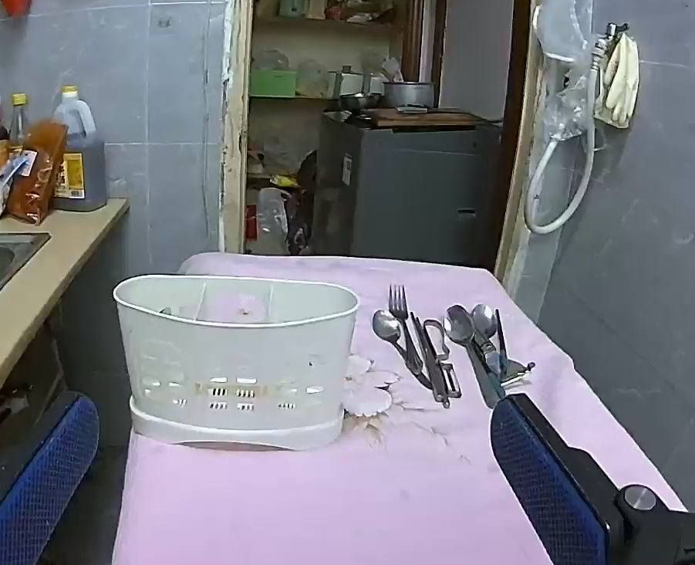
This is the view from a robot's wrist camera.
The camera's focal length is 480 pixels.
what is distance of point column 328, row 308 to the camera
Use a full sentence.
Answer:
Judging by eye, point column 328, row 308 is 38 centimetres from the camera.
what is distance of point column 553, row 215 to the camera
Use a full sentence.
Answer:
Judging by eye, point column 553, row 215 is 112 centimetres from the camera.
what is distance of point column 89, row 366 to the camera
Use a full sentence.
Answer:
Judging by eye, point column 89, row 366 is 106 centimetres from the camera.
